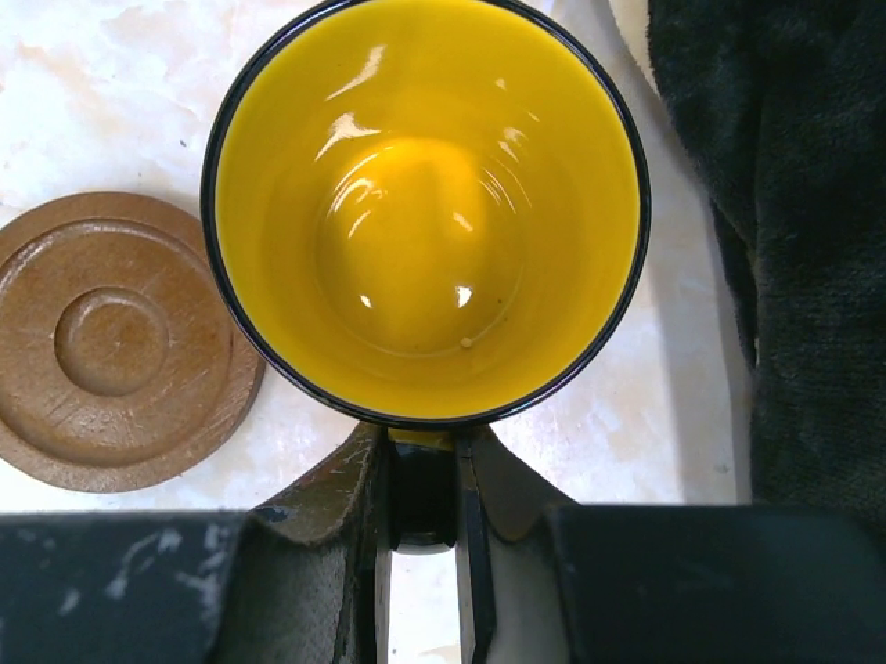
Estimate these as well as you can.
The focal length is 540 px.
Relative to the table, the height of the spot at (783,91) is 2.8 in.
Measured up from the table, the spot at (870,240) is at 3.5 in.
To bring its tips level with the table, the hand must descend 2.6 in.
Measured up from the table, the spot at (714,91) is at 1.7 in.
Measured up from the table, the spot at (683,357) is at 0.0 in.
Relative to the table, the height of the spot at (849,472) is 2.6 in.
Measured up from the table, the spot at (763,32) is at 2.7 in.
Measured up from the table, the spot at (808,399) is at 2.3 in.
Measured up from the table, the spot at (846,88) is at 3.5 in.
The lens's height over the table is 8.5 in.
